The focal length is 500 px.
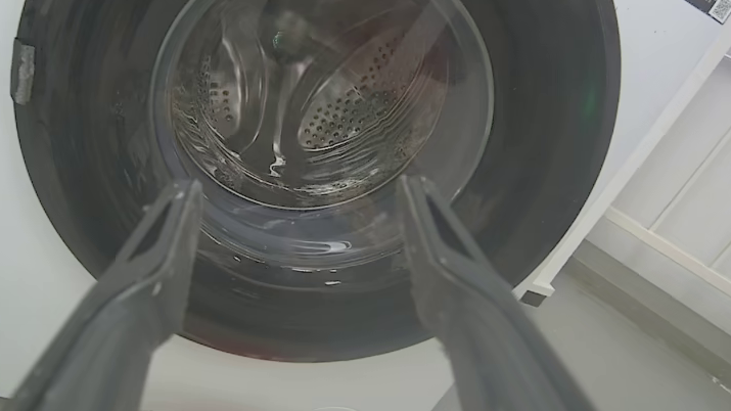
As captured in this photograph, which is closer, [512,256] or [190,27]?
[190,27]

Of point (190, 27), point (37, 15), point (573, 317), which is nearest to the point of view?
point (37, 15)

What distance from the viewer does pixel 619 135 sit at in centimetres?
51.2

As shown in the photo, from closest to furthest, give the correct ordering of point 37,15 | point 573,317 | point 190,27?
point 37,15
point 190,27
point 573,317

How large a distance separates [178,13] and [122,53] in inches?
2.17

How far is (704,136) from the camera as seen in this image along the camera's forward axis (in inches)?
65.88

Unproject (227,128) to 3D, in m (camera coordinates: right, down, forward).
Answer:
(-0.135, -0.075, 0.478)

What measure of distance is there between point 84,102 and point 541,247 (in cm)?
42.8

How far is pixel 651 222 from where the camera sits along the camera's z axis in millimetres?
1802

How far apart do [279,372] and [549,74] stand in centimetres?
44.1

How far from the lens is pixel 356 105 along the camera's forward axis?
49.4 cm

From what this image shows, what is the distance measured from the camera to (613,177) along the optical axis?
0.548 m

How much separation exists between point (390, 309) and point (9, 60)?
41.3 centimetres

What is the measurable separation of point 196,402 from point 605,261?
5.433 feet

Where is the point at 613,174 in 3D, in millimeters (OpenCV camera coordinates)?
(253, -33, 544)

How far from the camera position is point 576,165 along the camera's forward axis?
0.464 m

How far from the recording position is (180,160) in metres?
0.466

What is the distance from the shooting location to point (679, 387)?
4.855 ft

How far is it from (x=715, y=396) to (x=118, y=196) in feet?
5.608

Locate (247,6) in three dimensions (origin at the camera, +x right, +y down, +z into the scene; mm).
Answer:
(-99, -168, 406)

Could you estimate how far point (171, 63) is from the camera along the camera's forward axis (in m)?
0.408

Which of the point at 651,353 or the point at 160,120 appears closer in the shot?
the point at 160,120

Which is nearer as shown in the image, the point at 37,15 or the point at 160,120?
the point at 37,15
